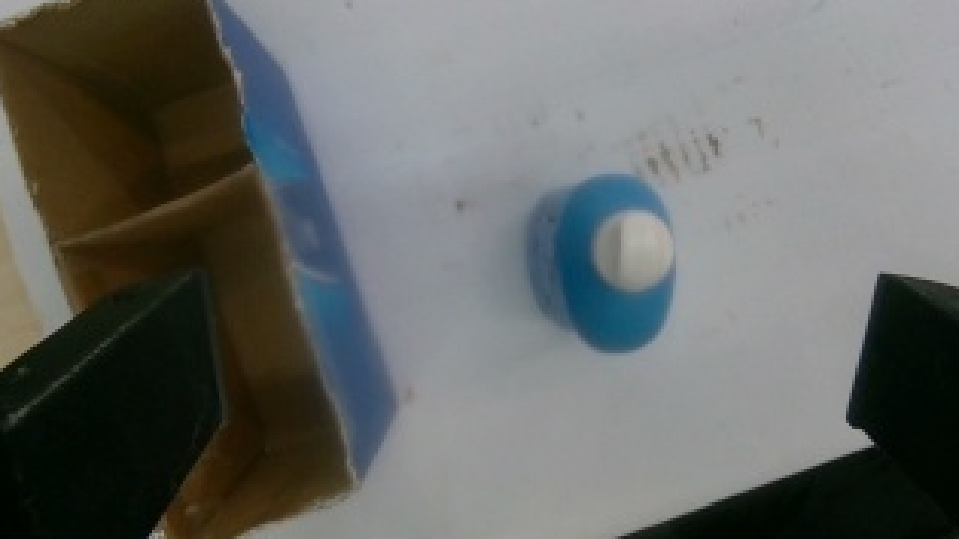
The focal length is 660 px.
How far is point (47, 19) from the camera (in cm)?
29.9
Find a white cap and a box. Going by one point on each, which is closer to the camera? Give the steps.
White cap: at (631, 248), depth ≈ 26.1 cm
Box: at (147, 95), depth ≈ 42.1 cm
Comparison: 26.1 < 42.1
Closer: white cap
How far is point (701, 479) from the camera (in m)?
0.466
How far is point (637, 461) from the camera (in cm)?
46.5
